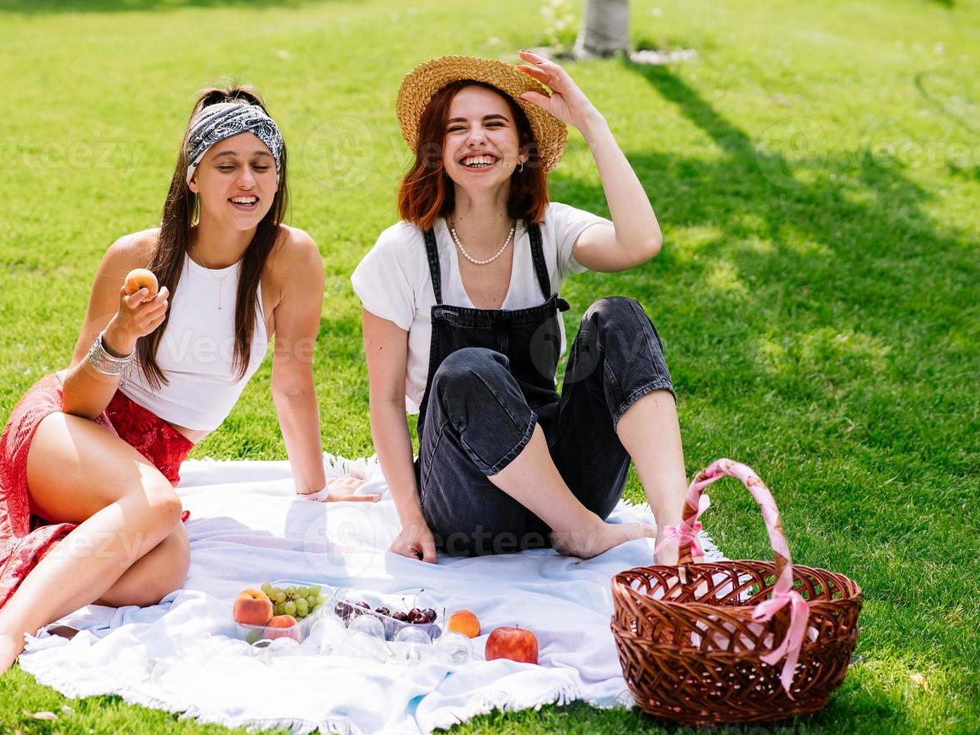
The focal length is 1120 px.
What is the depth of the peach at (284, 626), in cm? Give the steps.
Edges: (264, 629), (300, 629)
Physical size: about 10.7 cm
Size in pixels = 300 - 264 = 36 px
Depth = focal length * physical size / size in pixels = 1120 * 10.7 / 36 = 332.9 cm
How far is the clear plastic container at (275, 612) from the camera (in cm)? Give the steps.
Edges: (232, 606), (329, 599)
Physical size: about 29.3 cm
Size in pixels = sqrt((329 - 232)^2 + (606 - 599)^2) = 97 px
Depth = focal length * physical size / size in pixels = 1120 * 29.3 / 97 = 338.3 cm
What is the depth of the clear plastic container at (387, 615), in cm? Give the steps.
Edges: (332, 611), (444, 612)
Physical size: about 33.9 cm
Size in pixels = sqrt((444 - 332)^2 + (612 - 611)^2) = 112 px
Depth = focal length * physical size / size in pixels = 1120 * 33.9 / 112 = 339.0 cm
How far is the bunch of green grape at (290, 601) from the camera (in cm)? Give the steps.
Edges: (265, 594), (329, 594)
Physical size: about 19.9 cm
Size in pixels = 329 - 265 = 64 px
Depth = focal length * physical size / size in pixels = 1120 * 19.9 / 64 = 348.2 cm
